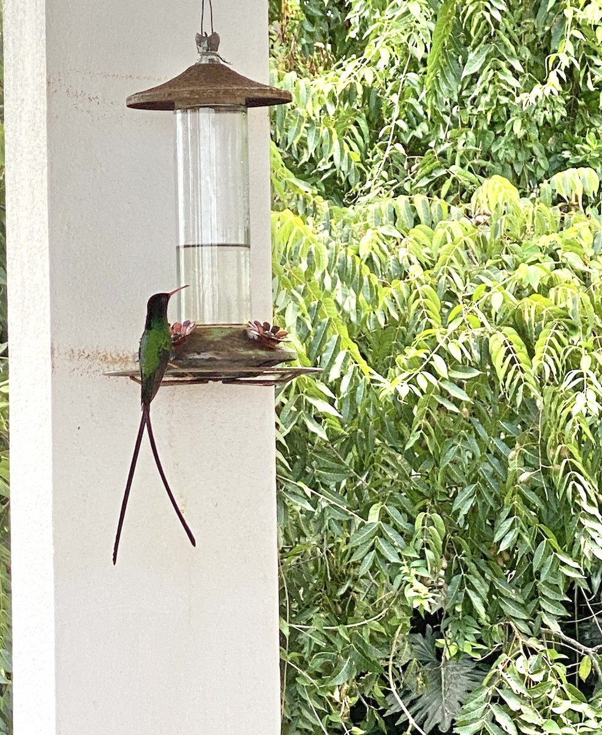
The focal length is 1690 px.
Need depth of the rusty metal lid at (x=208, y=87) from the camera. A rough figure will do. Don't use digits.
One hundred thirty-seven centimetres

How far does the rusty metal lid at (x=208, y=87) sit from the green hummingbird at (x=150, y=385)? A rough figure will do. Don't use digits.
Twenty-five centimetres

Estimate the true distance between pixel (x=119, y=157) and pixel (x=250, y=430). A rough figure will do. Don't use digits.
Twenty-eight centimetres

